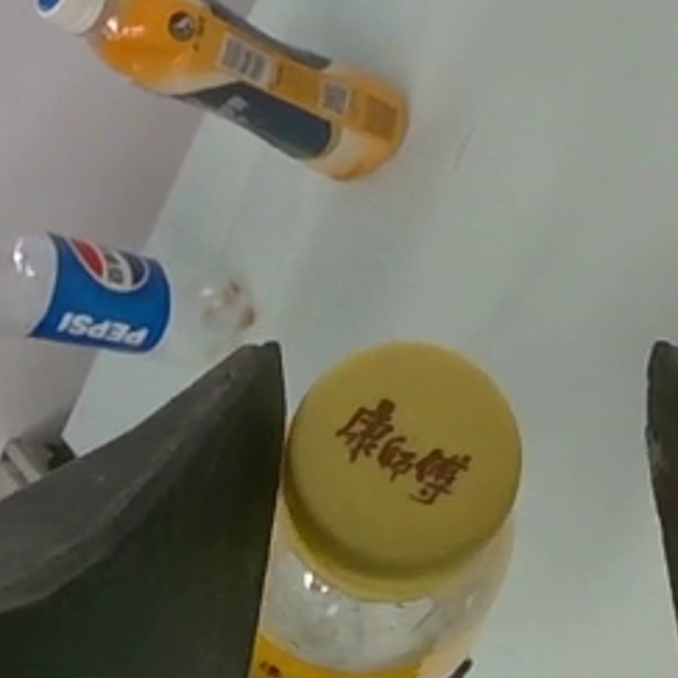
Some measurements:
Operator: Would it be accurate to say the tall yellow-orange bottle located at x=171, y=40 is farther from the camera than the yellow cap located at x=400, y=481?
Robot: Yes.
Operator: If the arm must stay on the far side of the tall yellow-orange bottle located at x=171, y=40 from the yellow cap located at x=400, y=481, which side of the tall yellow-orange bottle located at x=171, y=40 should it be on, right or left?
Robot: Left.
Operator: To move the yellow cap located at x=400, y=481 onto the spot of the tall yellow-orange bottle located at x=171, y=40 by the shortest path, which way does it go in the image, left or right?
Robot: Left.
Operator: Moving straight at a fixed speed, which of the tall yellow-orange bottle located at x=171, y=40 or the yellow cap located at x=400, y=481 would take the camera more seconds to touch?
Robot: The tall yellow-orange bottle.
